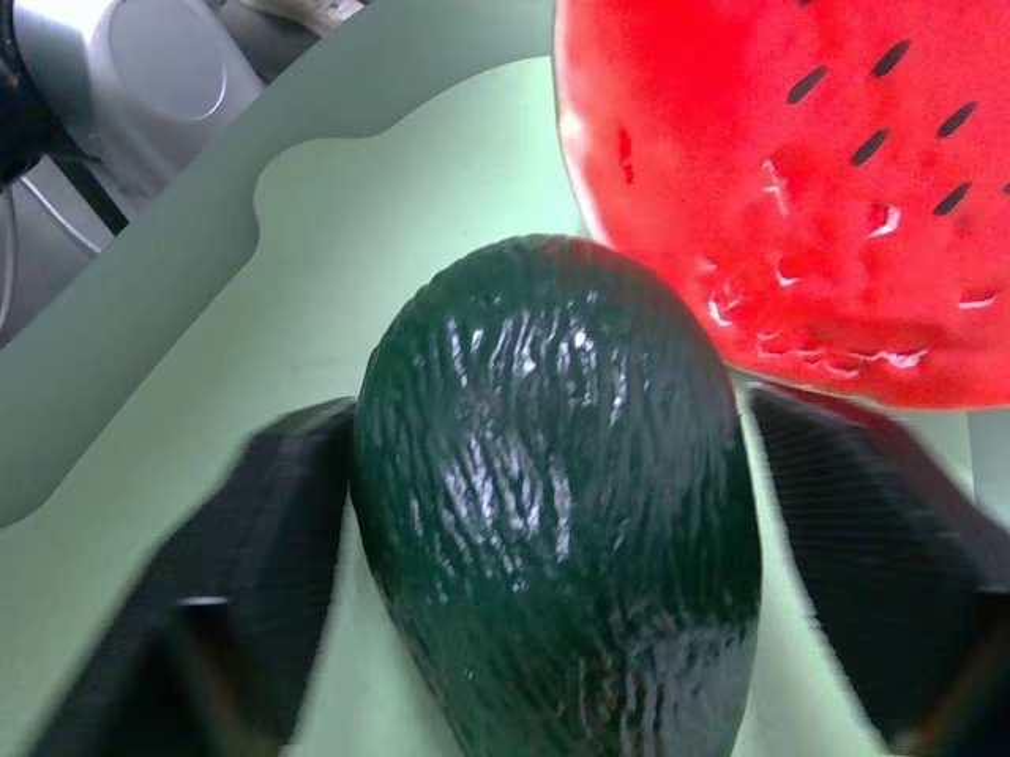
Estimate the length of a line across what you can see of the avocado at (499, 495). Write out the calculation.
True size ~ 5.0 cm
Endpoints: (352, 495), (751, 495)
Apparent size = 751 - 352 = 399 px
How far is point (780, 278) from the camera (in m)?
0.12
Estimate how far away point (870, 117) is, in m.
0.10
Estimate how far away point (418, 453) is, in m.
0.07
